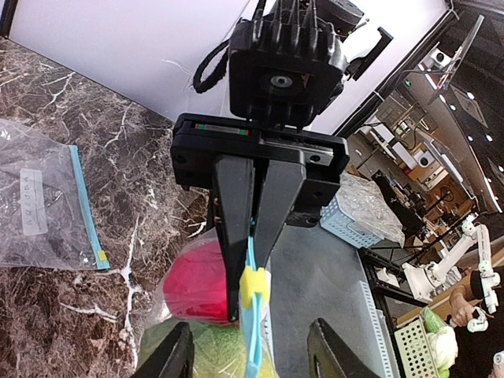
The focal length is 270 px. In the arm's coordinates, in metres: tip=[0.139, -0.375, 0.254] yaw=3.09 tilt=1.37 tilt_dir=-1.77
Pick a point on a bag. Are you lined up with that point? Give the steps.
Bag: at (48, 231)
Where the gripper would land, going straight down: (211, 352)
Offset right in the image ≈ -0.145 m
Offset up in the image ≈ 0.149 m
Image right, in the arm's axes = (cos(yaw), sin(yaw)) = (cos(3.09), sin(3.09)) = (-0.999, 0.052)
Image up, in the arm's axes = (-sin(yaw), cos(yaw)) = (-0.052, -0.999)
Move = offset right × image right + offset up × image up = -0.145 × (-0.999, 0.052) + 0.149 × (-0.052, -0.999) = (0.137, -0.156) m
Goal = tip + move = (0.139, -0.375) + (0.137, -0.156) = (0.276, -0.531) m
Length of the move = √(0.137² + (-0.156)²) = 0.208 m
Lined up (within 0.02 m)? 0.208 ≥ 0.02, so no
